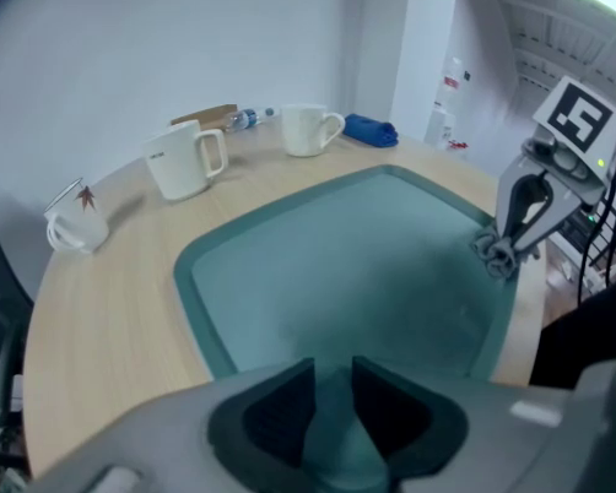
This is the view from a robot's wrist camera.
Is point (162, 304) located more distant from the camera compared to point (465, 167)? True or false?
False.
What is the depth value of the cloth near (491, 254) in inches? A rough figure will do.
6
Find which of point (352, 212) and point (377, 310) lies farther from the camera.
point (352, 212)
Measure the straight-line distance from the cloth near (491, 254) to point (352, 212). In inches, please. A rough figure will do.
6
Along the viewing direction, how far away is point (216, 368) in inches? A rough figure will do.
4
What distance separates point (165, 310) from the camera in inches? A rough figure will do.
5
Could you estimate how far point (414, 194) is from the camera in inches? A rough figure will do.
10
